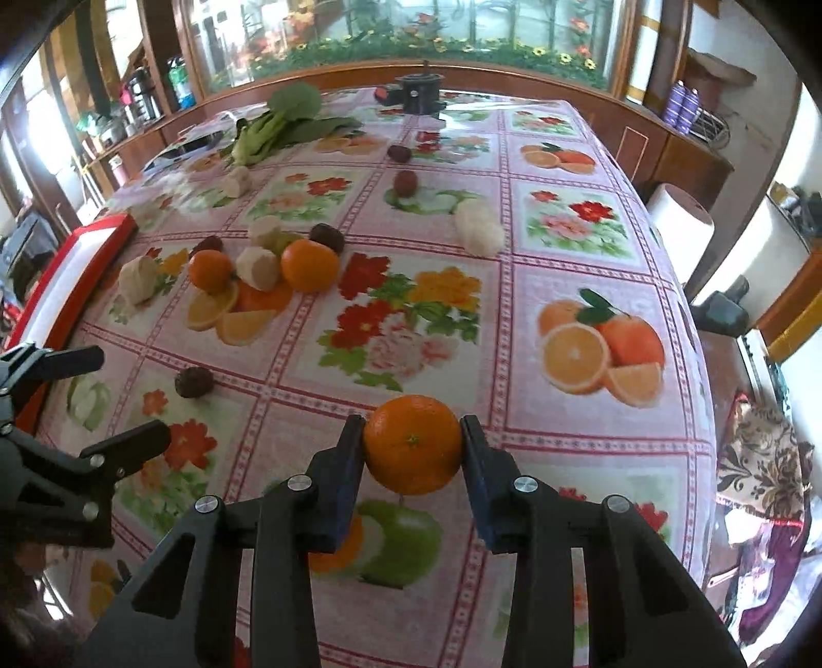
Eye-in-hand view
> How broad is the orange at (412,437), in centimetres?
around 3.3 cm
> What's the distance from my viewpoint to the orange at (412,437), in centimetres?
around 9.8 cm
